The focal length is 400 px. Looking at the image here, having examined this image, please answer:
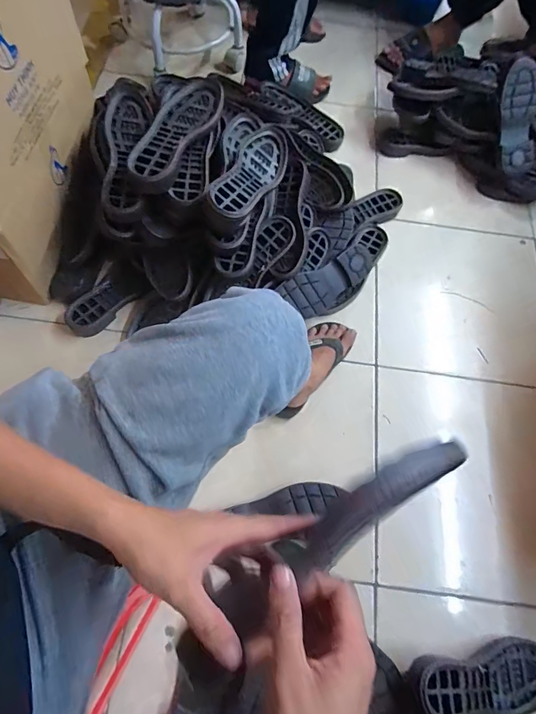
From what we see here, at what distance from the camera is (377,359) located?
87.8 centimetres

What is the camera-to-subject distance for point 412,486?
12.11 inches

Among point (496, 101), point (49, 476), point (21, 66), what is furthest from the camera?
point (496, 101)

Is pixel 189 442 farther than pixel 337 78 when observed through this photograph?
No

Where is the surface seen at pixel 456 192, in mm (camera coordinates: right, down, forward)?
(514, -450, 1105)

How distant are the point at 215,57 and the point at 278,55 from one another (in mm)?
225

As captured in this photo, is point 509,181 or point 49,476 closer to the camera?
point 49,476

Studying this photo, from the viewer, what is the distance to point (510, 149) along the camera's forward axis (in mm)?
1045

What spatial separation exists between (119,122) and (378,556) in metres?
0.93

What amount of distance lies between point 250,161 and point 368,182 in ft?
1.68

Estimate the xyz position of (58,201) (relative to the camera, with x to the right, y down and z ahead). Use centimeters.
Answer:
(-43.1, -32.0, 80.6)

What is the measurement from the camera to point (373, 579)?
71.6 cm

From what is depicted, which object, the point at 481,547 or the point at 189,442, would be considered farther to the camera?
the point at 481,547

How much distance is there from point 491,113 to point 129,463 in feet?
3.96

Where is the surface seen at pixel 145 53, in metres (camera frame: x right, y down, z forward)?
(-0.361, -0.896, 1.152)

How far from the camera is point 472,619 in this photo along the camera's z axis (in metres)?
0.70

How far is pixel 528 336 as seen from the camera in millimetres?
997

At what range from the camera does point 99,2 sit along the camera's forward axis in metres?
1.26

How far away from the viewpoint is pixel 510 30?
1.43m

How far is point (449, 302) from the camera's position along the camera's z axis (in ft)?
3.25

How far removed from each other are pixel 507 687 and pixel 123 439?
2.412 ft

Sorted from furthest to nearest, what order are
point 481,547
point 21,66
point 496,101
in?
point 496,101 > point 481,547 > point 21,66

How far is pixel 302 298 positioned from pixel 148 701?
72.1 cm
